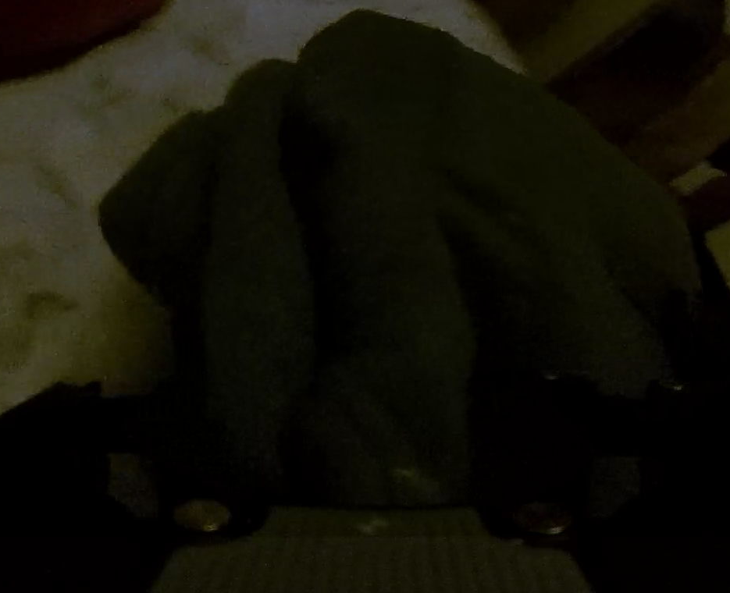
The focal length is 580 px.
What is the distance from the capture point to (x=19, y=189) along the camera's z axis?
0.271 metres

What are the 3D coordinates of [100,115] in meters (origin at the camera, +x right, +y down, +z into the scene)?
(-0.175, -0.113, 0.338)

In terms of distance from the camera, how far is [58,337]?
237 millimetres

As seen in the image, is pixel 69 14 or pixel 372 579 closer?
pixel 372 579

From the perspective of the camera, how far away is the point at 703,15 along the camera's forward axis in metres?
1.714

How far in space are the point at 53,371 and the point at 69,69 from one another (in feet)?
0.759

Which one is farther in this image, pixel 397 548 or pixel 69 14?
pixel 69 14

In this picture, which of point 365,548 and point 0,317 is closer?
point 365,548

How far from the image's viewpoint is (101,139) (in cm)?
32.7

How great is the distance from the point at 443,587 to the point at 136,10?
0.455 metres

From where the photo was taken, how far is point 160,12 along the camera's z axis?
1.401 feet

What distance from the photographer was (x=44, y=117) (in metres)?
0.310

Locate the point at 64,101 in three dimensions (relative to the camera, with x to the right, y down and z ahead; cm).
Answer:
(-19.9, -12.1, 32.7)

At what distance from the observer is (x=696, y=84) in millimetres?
1613

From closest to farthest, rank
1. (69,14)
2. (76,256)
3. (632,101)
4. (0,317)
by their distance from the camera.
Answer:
1. (0,317)
2. (76,256)
3. (69,14)
4. (632,101)

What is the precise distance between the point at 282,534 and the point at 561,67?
7.201ft

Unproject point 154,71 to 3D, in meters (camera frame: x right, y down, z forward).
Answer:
(-0.160, -0.165, 0.390)

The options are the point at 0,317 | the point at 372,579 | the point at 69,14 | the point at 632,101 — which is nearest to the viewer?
the point at 372,579

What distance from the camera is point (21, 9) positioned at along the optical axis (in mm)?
279

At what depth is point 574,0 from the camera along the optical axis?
1.911m

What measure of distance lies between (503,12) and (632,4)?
0.507m

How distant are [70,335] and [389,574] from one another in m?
0.230

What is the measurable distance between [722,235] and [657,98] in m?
0.982
